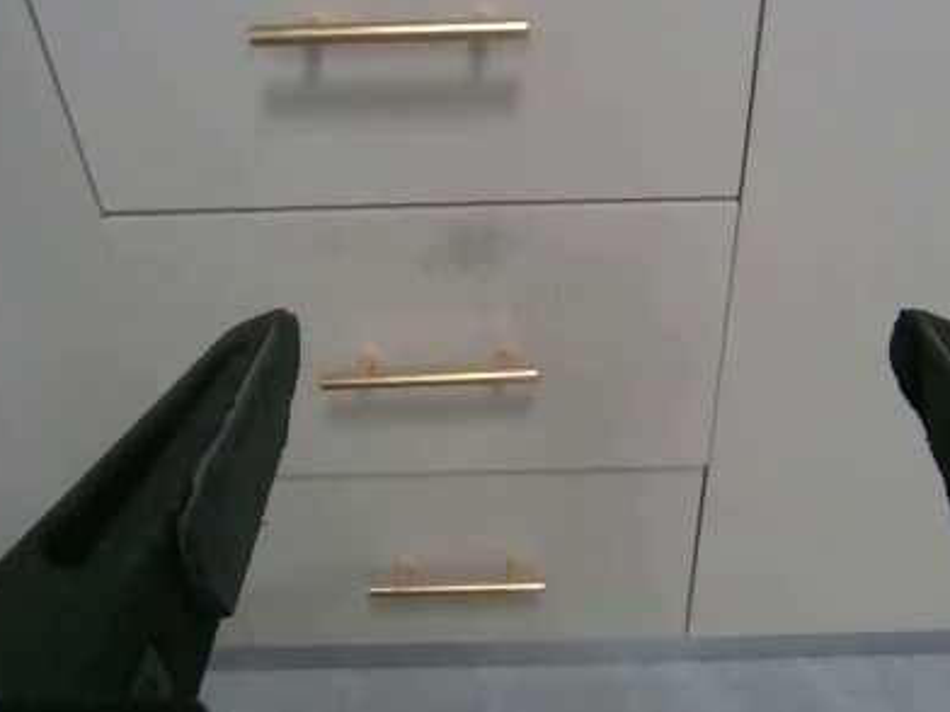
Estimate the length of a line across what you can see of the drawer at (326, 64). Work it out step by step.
Real size ~ 41.7 cm
Opposite edges: (54, 64), (752, 64)
Size in the image = 752 - 54 = 698 px
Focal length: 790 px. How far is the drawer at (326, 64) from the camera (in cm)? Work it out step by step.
Depth = focal length * real size / size in the image = 790 * 41.7 / 698 = 47.2 cm
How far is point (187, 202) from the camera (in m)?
0.52
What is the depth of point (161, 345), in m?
0.58
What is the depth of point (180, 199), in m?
0.52
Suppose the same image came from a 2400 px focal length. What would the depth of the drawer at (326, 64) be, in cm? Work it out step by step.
Depth = focal length * real size / size in the image = 2400 * 41.7 / 698 = 143.4 cm
